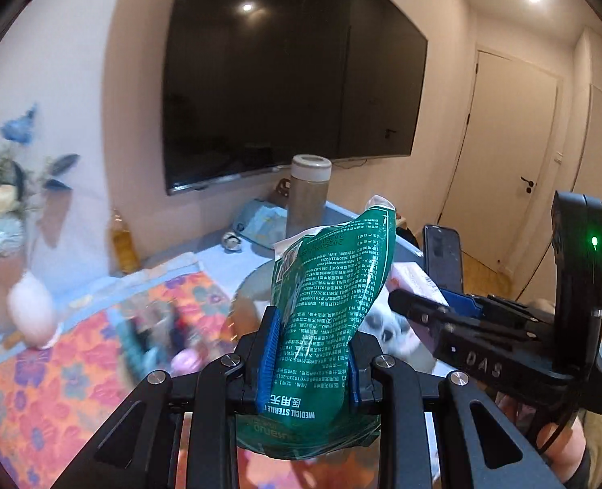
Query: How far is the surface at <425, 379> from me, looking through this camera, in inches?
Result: In camera coordinates, the surface at <425, 379> has a depth of 2.7 in.
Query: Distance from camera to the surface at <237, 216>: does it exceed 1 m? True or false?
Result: false
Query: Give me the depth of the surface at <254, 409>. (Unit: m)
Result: Looking through the camera, the surface at <254, 409> is about 0.065 m away.
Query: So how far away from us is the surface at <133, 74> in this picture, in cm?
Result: The depth of the surface at <133, 74> is 26.4 cm.
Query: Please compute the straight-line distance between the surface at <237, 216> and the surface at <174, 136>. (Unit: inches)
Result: A straight line from the surface at <237, 216> to the surface at <174, 136> would be 11.6 in long.
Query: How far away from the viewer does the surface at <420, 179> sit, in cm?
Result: From where the picture was taken, the surface at <420, 179> is about 143.1 cm away.
